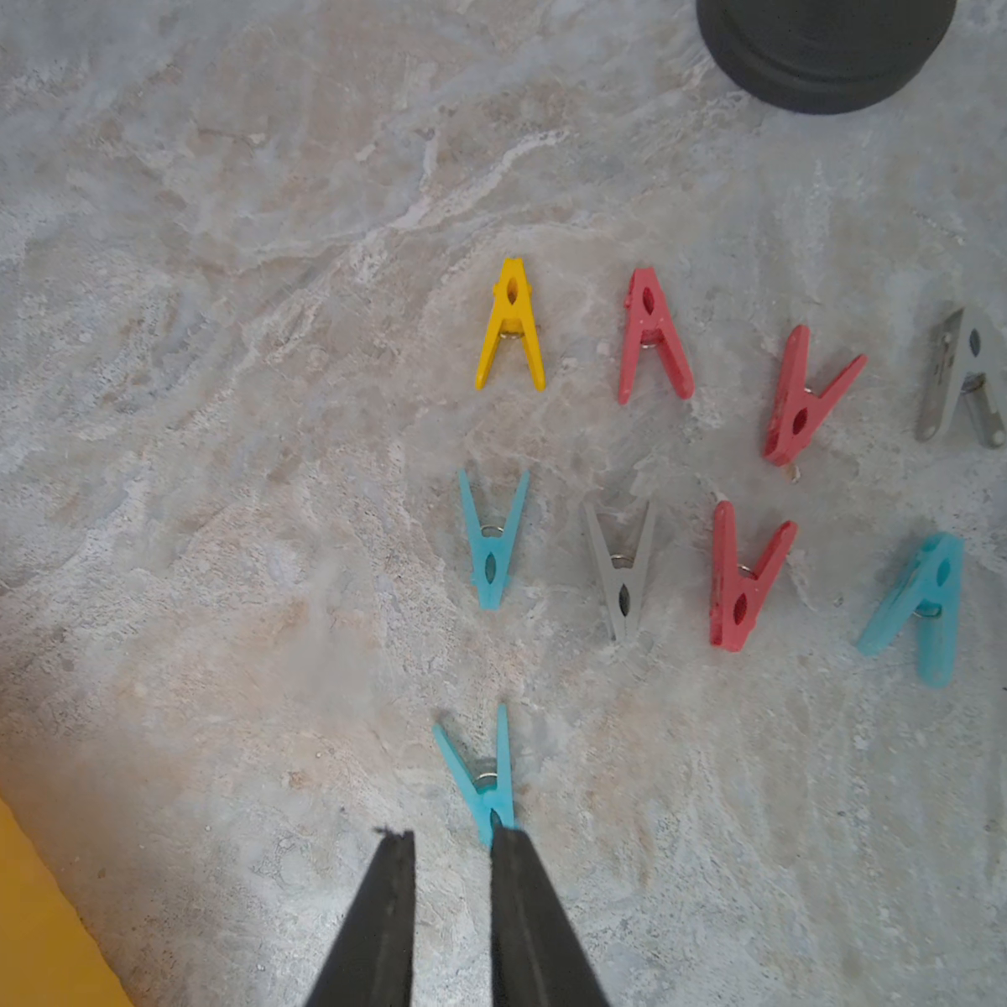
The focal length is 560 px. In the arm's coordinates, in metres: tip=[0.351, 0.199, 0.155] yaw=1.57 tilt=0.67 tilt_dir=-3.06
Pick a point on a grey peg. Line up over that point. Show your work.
Grey peg: pixel (966, 341)
Where the gripper would land: (478, 737)
Offset right in the picture ≈ 0.202 m
Offset up in the picture ≈ 0.151 m
Picture right, in the arm's axes = (cos(yaw), sin(yaw)) = (cos(1.57), sin(1.57)) = (0.001, 1.000)
Picture up, in the arm's axes = (-sin(yaw), cos(yaw)) = (-1.000, 0.001)
Move = offset right × picture right + offset up × picture up = 0.202 × (0.001, 1.000) + 0.151 × (-1.000, 0.001) = (-0.151, 0.202) m
Target = tip + move = (0.351, 0.199) + (-0.151, 0.202) = (0.200, 0.401) m
Distance to move = √((-0.151)² + 0.202²) = 0.252 m
Lined up before the move (within 0.02 m)? 0.252 ≥ 0.02, so no
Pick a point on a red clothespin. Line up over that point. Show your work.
Red clothespin: pixel (737, 589)
Where the gripper would land: (478, 737)
Offset right in the picture ≈ 0.103 m
Offset up in the picture ≈ 0.056 m
Picture right, in the arm's axes = (cos(yaw), sin(yaw)) = (cos(1.57), sin(1.57)) = (0.001, 1.000)
Picture up, in the arm's axes = (-sin(yaw), cos(yaw)) = (-1.000, 0.001)
Move = offset right × picture right + offset up × picture up = 0.103 × (0.001, 1.000) + 0.056 × (-1.000, 0.001) = (-0.056, 0.103) m
Target = tip + move = (0.351, 0.199) + (-0.056, 0.103) = (0.295, 0.302) m
Distance to move = √((-0.056)² + 0.103²) = 0.117 m
Lined up before the move (within 0.02 m)? 0.117 ≥ 0.02, so no
